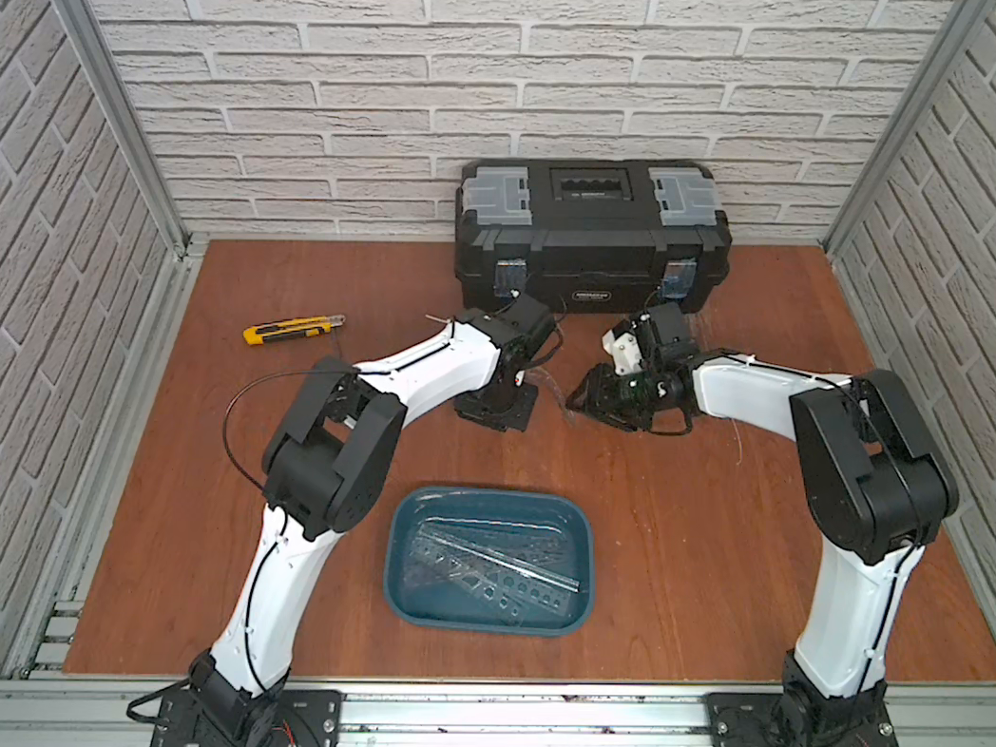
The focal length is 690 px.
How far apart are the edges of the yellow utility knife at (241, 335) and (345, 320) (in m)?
0.16
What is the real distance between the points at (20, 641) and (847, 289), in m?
1.37
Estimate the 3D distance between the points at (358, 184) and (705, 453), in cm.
70.3
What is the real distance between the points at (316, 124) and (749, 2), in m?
0.65
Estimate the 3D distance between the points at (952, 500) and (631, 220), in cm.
58.3
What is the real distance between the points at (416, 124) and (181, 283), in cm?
49.6
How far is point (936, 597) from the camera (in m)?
0.85
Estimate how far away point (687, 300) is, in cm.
107.8
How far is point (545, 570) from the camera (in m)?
0.86
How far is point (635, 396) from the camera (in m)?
0.88
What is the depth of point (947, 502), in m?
0.54
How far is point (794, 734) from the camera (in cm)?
69.1
